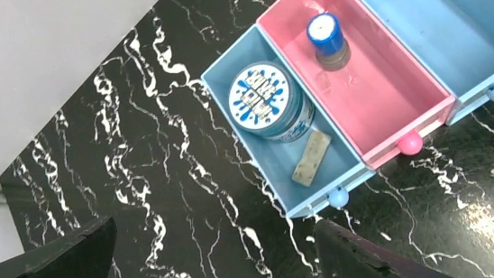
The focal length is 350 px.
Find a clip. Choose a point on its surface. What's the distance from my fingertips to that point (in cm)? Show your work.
Where the fingertips would meet: pixel (214, 224), depth ~ 14.9 cm
Clip: pixel (313, 157), depth ~ 34.7 cm
Ahead = object depth - fingertip depth = 34.7 - 14.9 = 19.8 cm
Right of the fingertips ~ 9.4 cm
Down from the fingertips ~ -4.0 cm
Distance = sqrt(ahead**2 + right**2 + down**2) = sqrt(19.8**2 + 9.4**2 + (-4.0)**2) = 22.3 cm
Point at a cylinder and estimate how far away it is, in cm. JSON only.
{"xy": [326, 34], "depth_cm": 30.0}
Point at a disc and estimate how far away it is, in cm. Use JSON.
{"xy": [268, 97], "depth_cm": 31.2}
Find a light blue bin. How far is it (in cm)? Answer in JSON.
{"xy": [245, 139], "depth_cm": 32.8}
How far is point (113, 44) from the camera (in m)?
0.505
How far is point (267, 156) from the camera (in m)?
0.348
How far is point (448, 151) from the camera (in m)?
0.309
